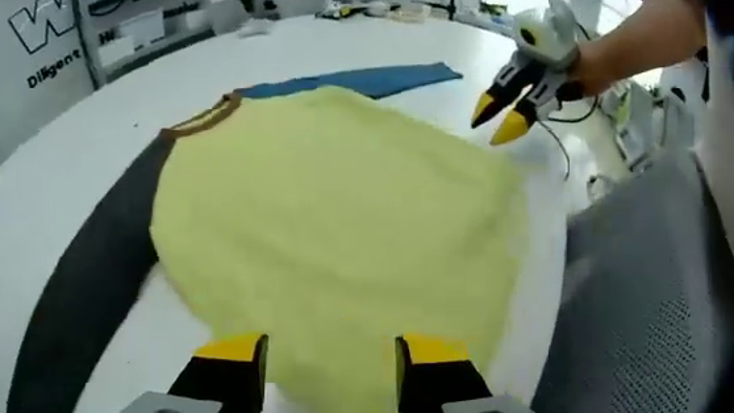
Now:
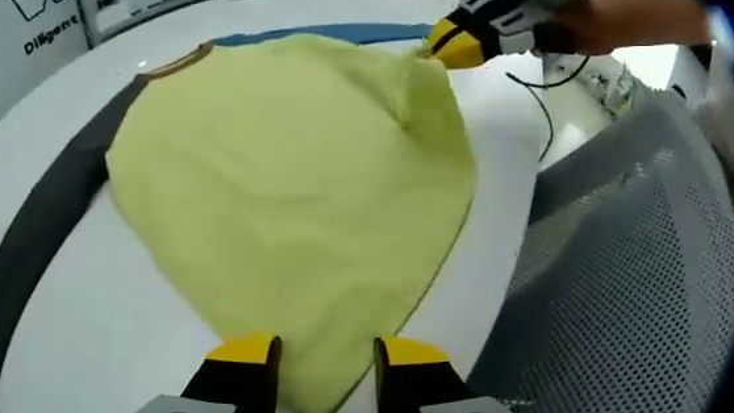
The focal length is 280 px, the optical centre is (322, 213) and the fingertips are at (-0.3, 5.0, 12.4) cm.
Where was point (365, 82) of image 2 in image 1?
[407, 143]
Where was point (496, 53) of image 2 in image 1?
[534, 120]
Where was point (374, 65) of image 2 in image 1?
[413, 124]
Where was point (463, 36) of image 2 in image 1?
[510, 113]
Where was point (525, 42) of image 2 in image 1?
[552, 106]
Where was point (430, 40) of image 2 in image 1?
[475, 111]
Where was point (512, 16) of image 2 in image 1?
[540, 89]
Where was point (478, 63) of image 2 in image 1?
[523, 133]
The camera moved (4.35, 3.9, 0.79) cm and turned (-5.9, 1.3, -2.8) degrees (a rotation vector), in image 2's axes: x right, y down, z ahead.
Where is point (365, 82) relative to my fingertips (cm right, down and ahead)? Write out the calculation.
In image 1: (407, 143)
Lens distortion: small
Corrected for the turn = (407, 143) rotated by (5.9, -1.3, 2.8) degrees = (407, 116)
Parallax in x = 407 - 365 = 42 px
Pixels from centre = 407 - 322 = 85 px
Depth = (focal length * move right - pixels from centre * move ahead) / parallax = (280 * 4.35 - 85 * 0.79) / 42 = (1218 - 67.15) / 42 = 1150.85 / 42 = 27.4 cm
Right of the camera ≈ 4.6 cm
Down from the camera ≈ -14.1 cm
Offset = (right, down, depth) - fingertips = (4.6, -14.1, 27.4) - (-0.3, 5.0, 12.4) = (4.9, -19.1, 15.0) cm
Between the fingers? no
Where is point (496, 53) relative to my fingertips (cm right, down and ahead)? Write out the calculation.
In image 1: (534, 120)
Lens distortion: too large to triangulate
Depth ≈ 16.3 cm
Right of the camera ≈ 13.9 cm
Down from the camera ≈ -12.8 cm
Offset = (right, down, depth) - fingertips = (13.9, -12.8, 16.3) - (-0.3, 5.0, 12.4) = (14.2, -17.8, 3.9) cm
Between the fingers? no
